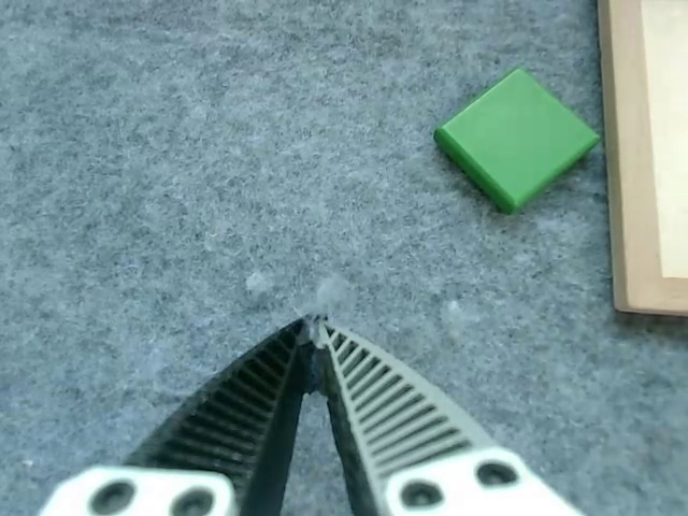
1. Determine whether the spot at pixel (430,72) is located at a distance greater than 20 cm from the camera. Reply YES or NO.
NO
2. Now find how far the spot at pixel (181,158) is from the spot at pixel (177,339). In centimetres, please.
6.1 cm
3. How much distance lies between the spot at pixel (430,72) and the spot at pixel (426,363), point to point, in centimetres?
9.7 cm
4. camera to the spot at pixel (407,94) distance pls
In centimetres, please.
16.4 cm
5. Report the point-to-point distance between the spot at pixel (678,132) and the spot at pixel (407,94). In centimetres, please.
8.4 cm
